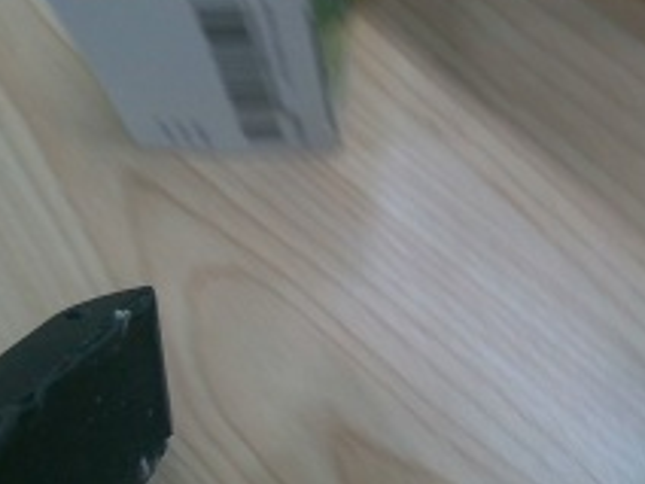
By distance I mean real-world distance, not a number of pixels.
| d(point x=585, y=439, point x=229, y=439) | 0.06 m |
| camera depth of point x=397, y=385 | 0.12 m |
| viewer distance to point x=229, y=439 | 0.12 m |
